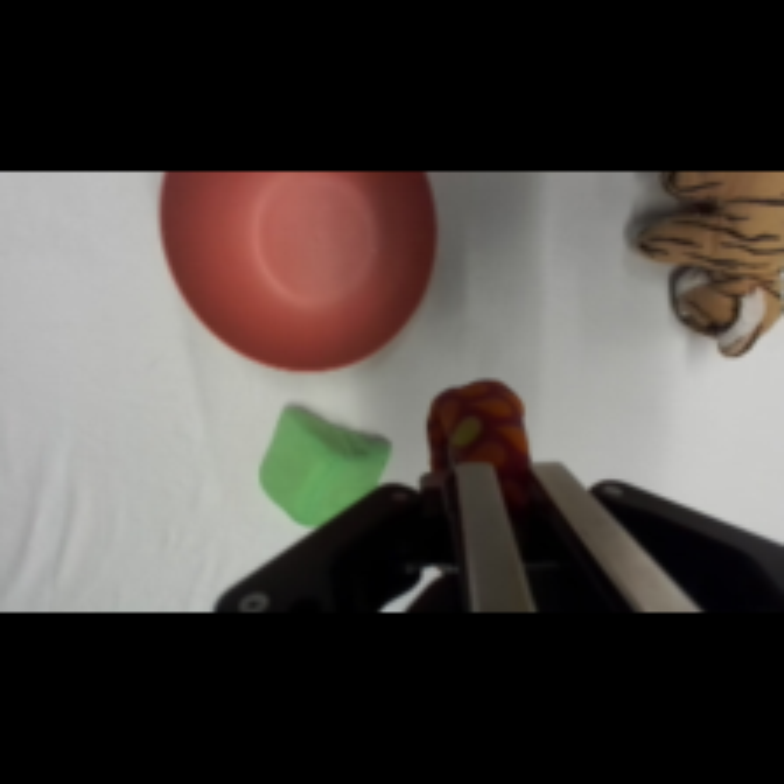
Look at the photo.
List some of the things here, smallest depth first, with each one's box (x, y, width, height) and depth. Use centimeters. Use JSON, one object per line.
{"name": "tiger plush toy", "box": [640, 172, 144, 185], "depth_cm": 25.9}
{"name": "red bowl", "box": [161, 172, 277, 199], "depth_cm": 32.2}
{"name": "green block", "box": [262, 410, 130, 118], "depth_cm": 32.2}

